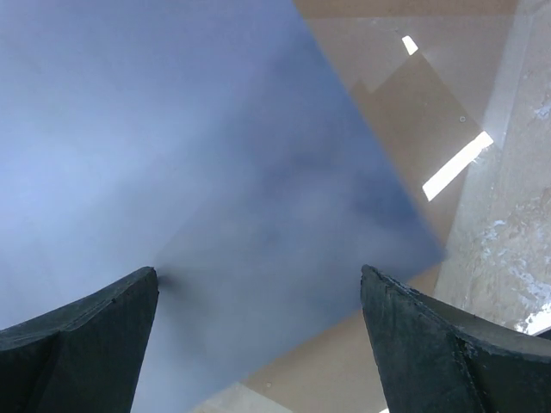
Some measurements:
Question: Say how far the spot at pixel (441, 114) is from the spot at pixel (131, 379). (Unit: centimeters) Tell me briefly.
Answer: About 29.6 cm.

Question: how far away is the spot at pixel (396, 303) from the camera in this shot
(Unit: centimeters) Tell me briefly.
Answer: It's roughly 10.9 cm from the lens.

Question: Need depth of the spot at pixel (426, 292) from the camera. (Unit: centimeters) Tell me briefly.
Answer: Looks like 31.1 cm.

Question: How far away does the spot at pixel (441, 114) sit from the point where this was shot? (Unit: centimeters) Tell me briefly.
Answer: 31.0 cm, roughly.

